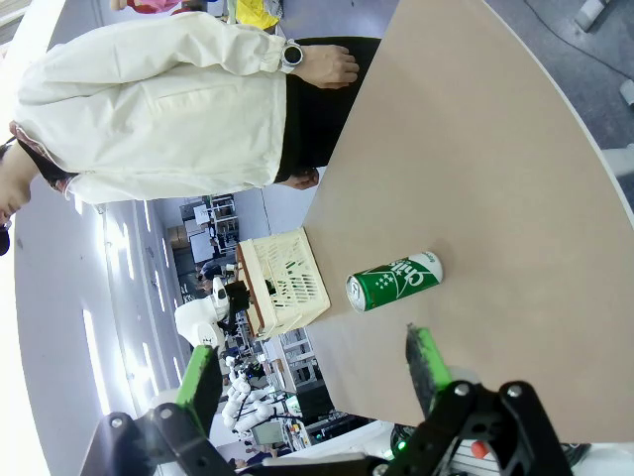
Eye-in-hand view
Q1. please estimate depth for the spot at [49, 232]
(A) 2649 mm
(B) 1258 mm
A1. (A)

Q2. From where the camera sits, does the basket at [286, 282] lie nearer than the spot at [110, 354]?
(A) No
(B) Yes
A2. (B)

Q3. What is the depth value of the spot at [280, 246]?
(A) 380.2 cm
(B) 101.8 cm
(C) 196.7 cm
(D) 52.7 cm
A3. (B)

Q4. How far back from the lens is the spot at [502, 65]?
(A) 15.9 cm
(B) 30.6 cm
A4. (B)

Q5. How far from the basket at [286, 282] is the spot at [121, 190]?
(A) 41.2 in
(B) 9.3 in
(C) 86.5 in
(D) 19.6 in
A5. (D)

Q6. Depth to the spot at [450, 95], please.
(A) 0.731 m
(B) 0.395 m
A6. (B)

